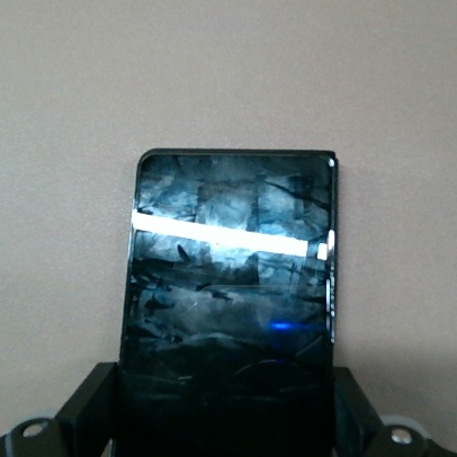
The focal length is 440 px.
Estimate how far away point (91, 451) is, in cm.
13.0
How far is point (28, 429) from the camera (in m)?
0.110
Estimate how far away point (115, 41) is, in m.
0.180
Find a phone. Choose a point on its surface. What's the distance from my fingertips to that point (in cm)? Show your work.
Where the fingertips would meet: pixel (227, 382), depth: about 16.4 cm
Phone: pixel (224, 396), depth: about 14.6 cm
Forward = object depth - fingertip depth = 14.6 - 16.4 = -1.8 cm
Right of the fingertips: about 0.0 cm
Down from the fingertips: about -0.2 cm
Total distance = sqrt(forward^2 + right^2 + down^2) = sqrt((-1.8)^2 + 0.0^2 + (-0.2)^2) = 1.8 cm
